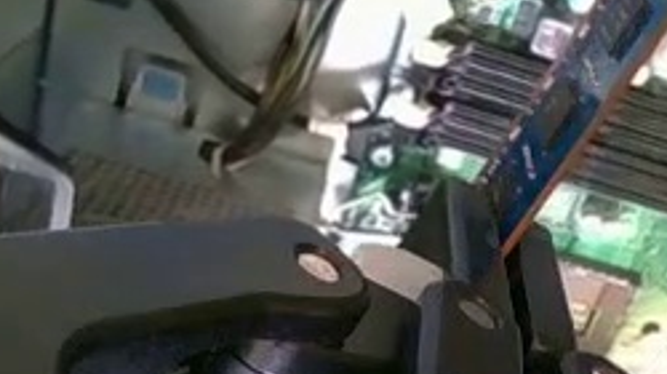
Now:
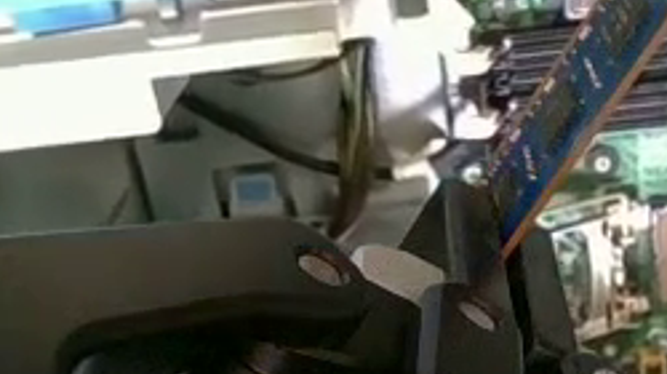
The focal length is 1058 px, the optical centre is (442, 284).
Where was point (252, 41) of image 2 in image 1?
out of view
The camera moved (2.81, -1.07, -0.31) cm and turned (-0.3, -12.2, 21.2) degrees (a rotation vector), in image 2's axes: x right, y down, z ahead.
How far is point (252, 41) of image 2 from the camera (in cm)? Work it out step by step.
In image 1: out of view, so can't triangulate
Depth ≈ 17.7 cm
